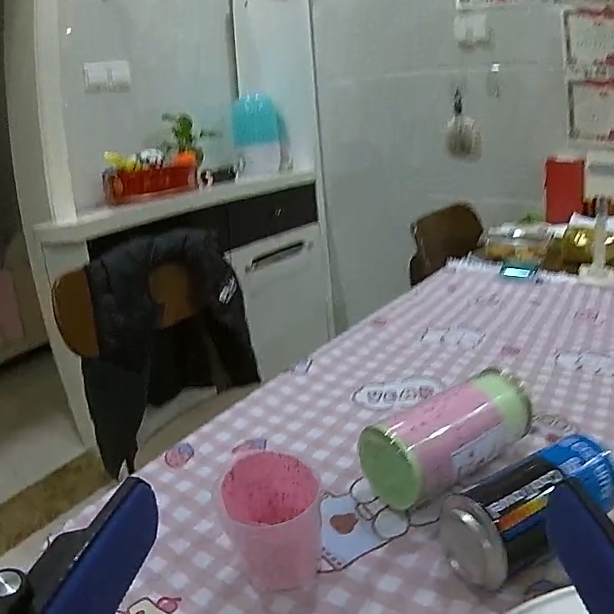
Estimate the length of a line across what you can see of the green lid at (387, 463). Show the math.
True span ≈ 6.4 cm
Edge pixels: (364, 430), (415, 504)
Span in pixels = √((415 - 364)² + (504 - 430)²) = 90 px
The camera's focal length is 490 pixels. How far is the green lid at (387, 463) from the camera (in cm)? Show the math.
Distance from the camera = focal length · true span / span in pixels = 490 · 6.4 / 90 = 34.8 cm
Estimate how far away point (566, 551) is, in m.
0.099
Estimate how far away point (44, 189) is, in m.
1.137
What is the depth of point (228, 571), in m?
0.298
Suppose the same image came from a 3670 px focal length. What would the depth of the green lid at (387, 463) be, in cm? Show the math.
Distance from the camera = focal length · true span / span in pixels = 3670 · 6.4 / 90 = 261.0 cm
